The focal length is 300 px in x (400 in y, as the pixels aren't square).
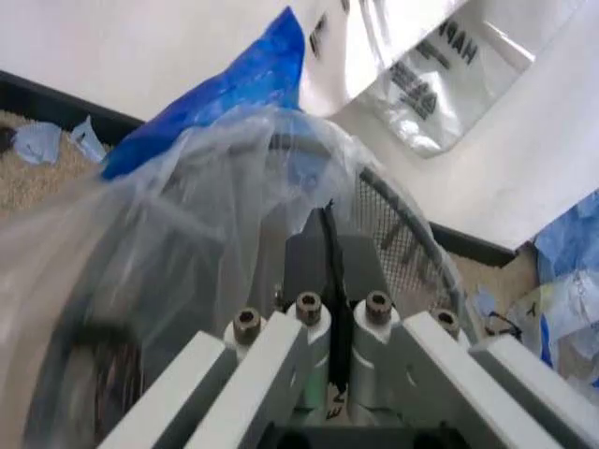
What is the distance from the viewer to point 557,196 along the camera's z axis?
0.603m

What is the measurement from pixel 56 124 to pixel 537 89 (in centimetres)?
70.0

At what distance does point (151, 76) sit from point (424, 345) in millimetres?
439

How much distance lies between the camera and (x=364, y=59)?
0.330 m

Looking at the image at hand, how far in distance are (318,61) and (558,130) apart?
0.423 m

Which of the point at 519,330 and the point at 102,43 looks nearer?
the point at 102,43

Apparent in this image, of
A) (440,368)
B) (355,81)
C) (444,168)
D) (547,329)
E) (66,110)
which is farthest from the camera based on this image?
(547,329)

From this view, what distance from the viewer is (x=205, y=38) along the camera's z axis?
378mm

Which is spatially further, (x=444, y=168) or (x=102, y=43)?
(x=444, y=168)

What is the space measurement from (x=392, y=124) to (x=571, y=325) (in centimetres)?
59.1

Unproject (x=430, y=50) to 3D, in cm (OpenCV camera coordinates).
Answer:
(16.7, -16.6, 38.4)

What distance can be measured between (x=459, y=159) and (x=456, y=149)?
0.074 ft

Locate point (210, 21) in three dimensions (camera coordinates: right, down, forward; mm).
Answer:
(-107, -183, 365)

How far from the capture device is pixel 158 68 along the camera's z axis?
0.399 meters

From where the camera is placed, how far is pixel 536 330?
650 mm

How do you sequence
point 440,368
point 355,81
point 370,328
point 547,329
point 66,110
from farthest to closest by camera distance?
point 547,329
point 66,110
point 355,81
point 370,328
point 440,368

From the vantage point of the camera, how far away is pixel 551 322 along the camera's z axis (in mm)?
685

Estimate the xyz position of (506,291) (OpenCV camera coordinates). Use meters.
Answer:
(0.499, 0.119, 0.727)

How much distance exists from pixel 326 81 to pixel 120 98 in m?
0.293

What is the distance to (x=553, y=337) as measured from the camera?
680 millimetres

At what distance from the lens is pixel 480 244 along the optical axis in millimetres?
694

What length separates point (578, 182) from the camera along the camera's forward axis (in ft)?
1.899

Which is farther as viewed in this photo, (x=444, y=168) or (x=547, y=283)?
(x=547, y=283)
